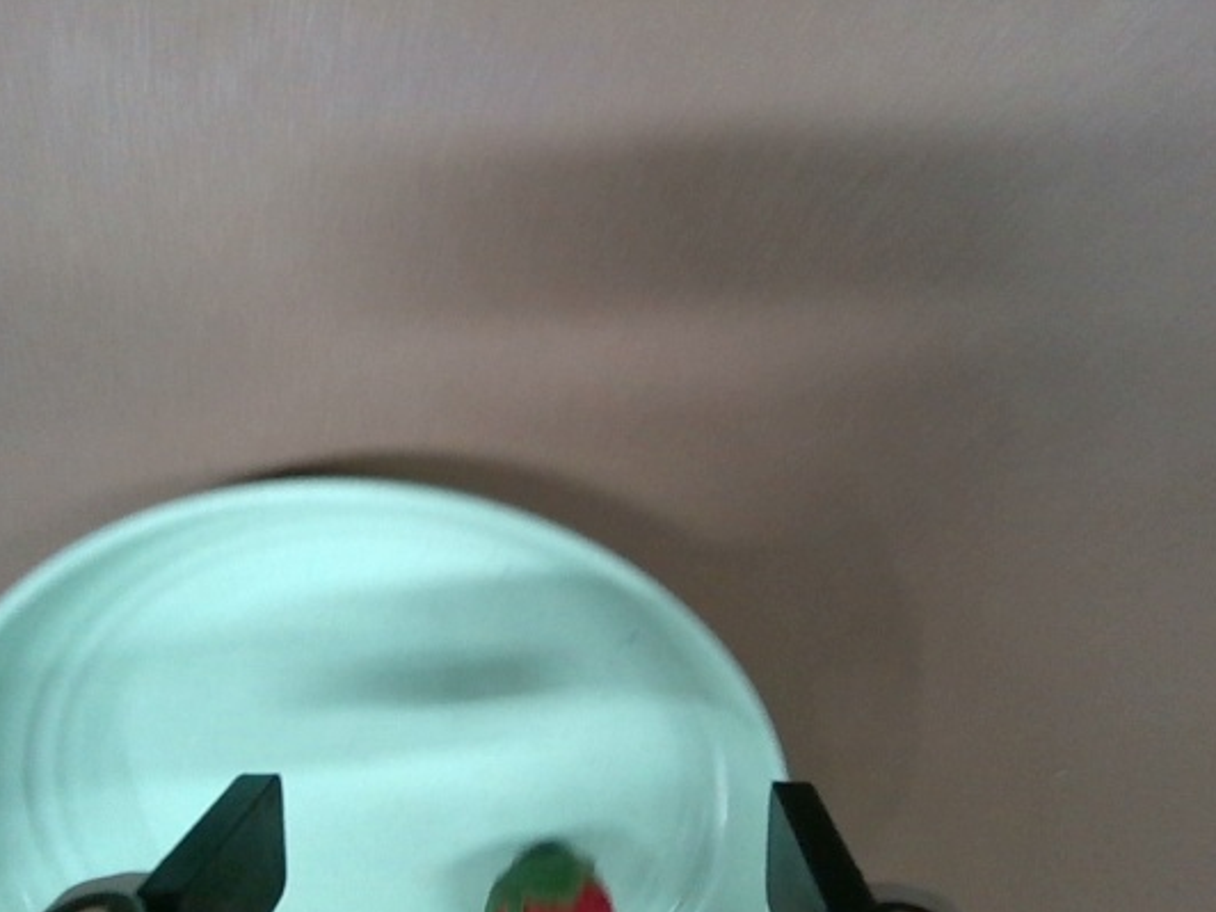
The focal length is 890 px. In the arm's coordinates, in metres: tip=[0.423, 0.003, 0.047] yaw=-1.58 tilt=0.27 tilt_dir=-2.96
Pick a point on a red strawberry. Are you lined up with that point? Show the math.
Red strawberry: at (547, 910)
Going straight down, the gripper lands at: (527, 688)
Offset right in the image ≈ 0.003 m
Offset up in the image ≈ -0.060 m
Image right, in the arm's axes = (cos(yaw), sin(yaw)) = (cos(-1.58), sin(-1.58)) = (-0.009, -1.000)
Image up, in the arm's axes = (-sin(yaw), cos(yaw)) = (1.000, -0.009)
Move = offset right · image right + offset up · image up = 0.003 · (-0.009, -1.000) + (-0.060) · (1.000, -0.009) = (-0.060, -0.002) m
Target = tip + move = (0.423, 0.003) + (-0.060, -0.002) = (0.363, 0.001) m
Distance to move = √((-0.060)² + (-0.002)²) = 0.060 m
Lined up (within 0.02 m)? 0.060 ≥ 0.02, so no
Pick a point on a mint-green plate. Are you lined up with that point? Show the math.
Mint-green plate: at (462, 686)
Going straight down, the gripper lands at: (527, 688)
Offset right in the image ≈ -0.015 m
Offset up in the image ≈ 0.002 m
Image right, in the arm's axes = (cos(yaw), sin(yaw)) = (cos(-1.58), sin(-1.58)) = (-0.009, -1.000)
Image up, in the arm's axes = (-sin(yaw), cos(yaw)) = (1.000, -0.009)
Move = offset right · image right + offset up · image up = -0.015 · (-0.009, -1.000) + 0.002 · (1.000, -0.009) = (0.002, 0.015) m
Target = tip + move = (0.423, 0.003) + (0.002, 0.015) = (0.425, 0.018) m
Distance to move = √(0.002² + 0.015²) = 0.015 m
Lined up (within 0.02 m)? 0.015 < 0.02, so yes
